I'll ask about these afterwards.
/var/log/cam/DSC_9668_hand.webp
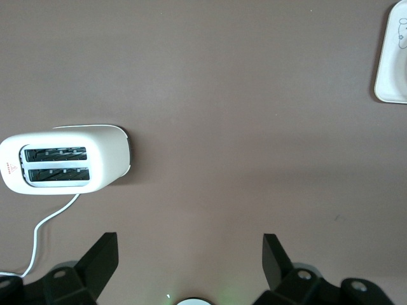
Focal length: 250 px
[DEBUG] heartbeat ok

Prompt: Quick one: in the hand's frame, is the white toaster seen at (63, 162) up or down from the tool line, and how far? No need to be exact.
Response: Up: 0.02m

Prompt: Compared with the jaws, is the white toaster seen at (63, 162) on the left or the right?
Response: Left

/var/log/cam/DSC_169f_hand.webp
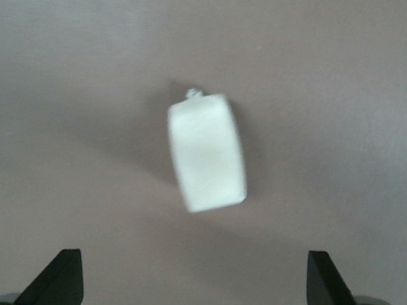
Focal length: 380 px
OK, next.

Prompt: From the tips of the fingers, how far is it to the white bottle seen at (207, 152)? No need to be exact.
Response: 0.07m

